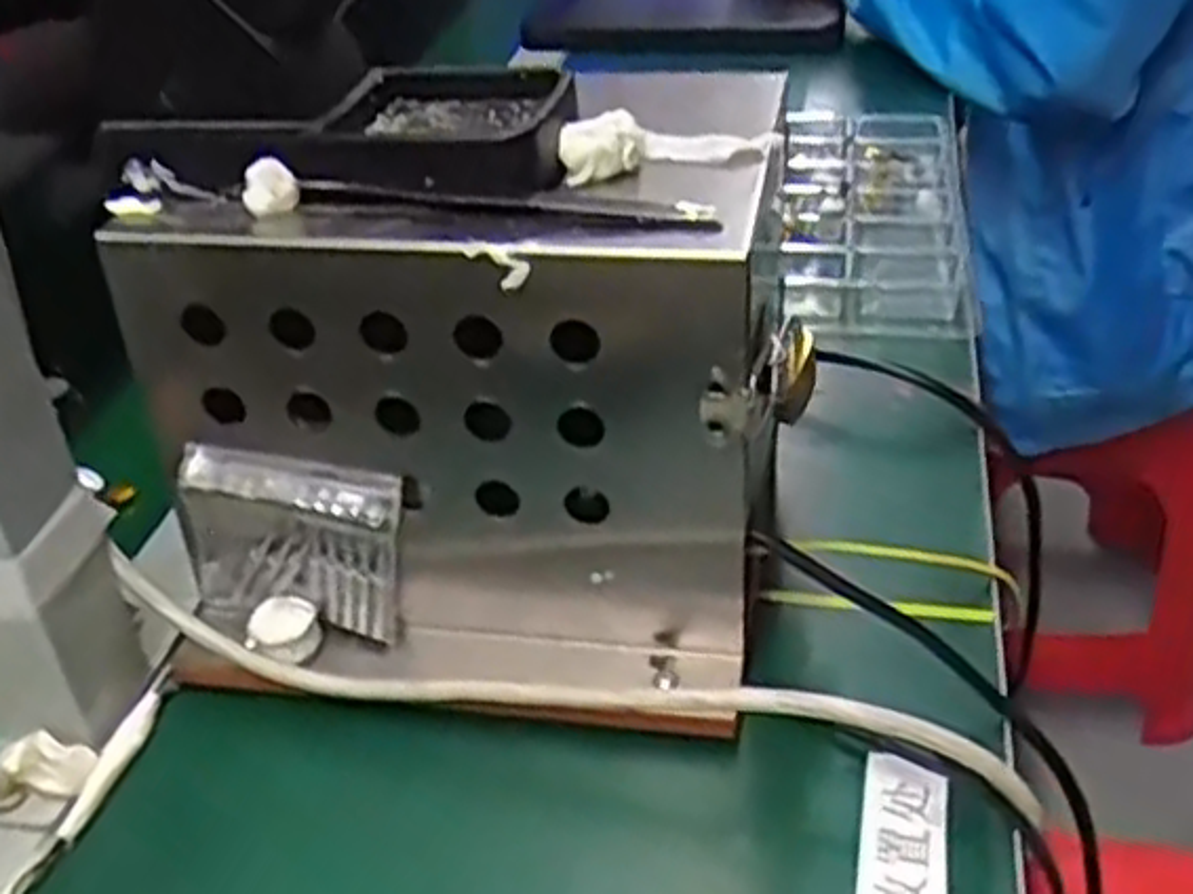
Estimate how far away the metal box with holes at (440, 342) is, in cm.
42.9
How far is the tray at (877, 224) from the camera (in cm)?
72.6
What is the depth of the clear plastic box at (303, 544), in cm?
43.3
